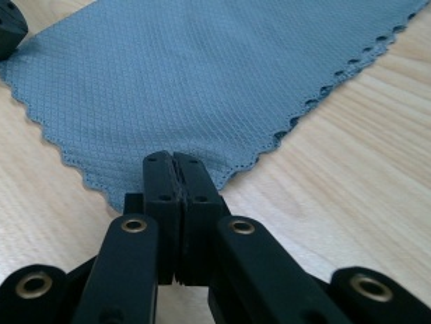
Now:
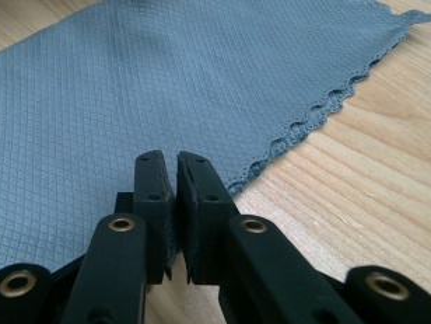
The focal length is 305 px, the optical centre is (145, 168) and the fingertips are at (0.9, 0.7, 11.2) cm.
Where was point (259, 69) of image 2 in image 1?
[313, 22]
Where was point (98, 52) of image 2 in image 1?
[177, 5]
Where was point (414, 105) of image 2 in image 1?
out of view
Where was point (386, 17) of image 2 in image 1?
out of view
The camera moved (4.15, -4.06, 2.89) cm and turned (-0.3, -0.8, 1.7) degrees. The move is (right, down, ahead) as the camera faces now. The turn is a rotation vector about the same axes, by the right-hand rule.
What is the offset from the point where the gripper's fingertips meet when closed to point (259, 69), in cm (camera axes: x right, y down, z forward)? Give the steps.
Match in image 1: (313, 22)
Lens distortion: small
Corrected for the turn = (313, 22) rotated by (0.3, 0.8, -1.7) degrees = (315, 14)
Shift in x = 315 - 259 = 56 px
Pixels from centre = 315 - 145 = 170 px
Depth = (focal length · move right - pixels from centre · move ahead) / shift = (305 · 4.15 - 170 · 2.89) / 56 = (1265.75 - 491.3) / 56 = 774.45 / 56 = 13.8 cm
Right of the camera = (x - centre x) · depth / focal length = (259 - 145) · 13.8 / 305 = 5.2 cm
Down from the camera = (y - centre y) · depth / focal length = (69 - 168) · 13.8 / 305 = -4.5 cm
From the fingertips = (right, down, depth) - fingertips = (5.2, -4.5, 13.8) - (0.9, 0.7, 11.2) = (4.3, -5.2, 2.6) cm
Is that point where the fingertips would close? no
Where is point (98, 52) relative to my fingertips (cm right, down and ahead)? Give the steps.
Match in image 1: (177, 5)
Lens distortion: small
Corrected for the turn = (177, 5) rotated by (0.3, 0.8, -1.7) degrees = (177, 2)
Shift in x = 177 - 98 = 79 px
Pixels from centre = 177 - 145 = 32 px
Depth = (focal length · move right - pixels from centre · move ahead) / shift = (305 · 4.15 - 32 · 2.89) / 79 = (1265.75 - 92.48) / 79 = 1173.27 / 79 = 14.9 cm
Right of the camera = (x - centre x) · depth / focal length = (98 - 145) · 14.9 / 305 = -2.3 cm
Down from the camera = (y - centre y) · depth / focal length = (52 - 168) · 14.9 / 305 = -5.7 cm
From the fingertips = (right, down, depth) - fingertips = (-2.3, -5.7, 14.9) - (0.9, 0.7, 11.2) = (-3.2, -6.4, 3.7) cm
Is that point where the fingertips would close? no
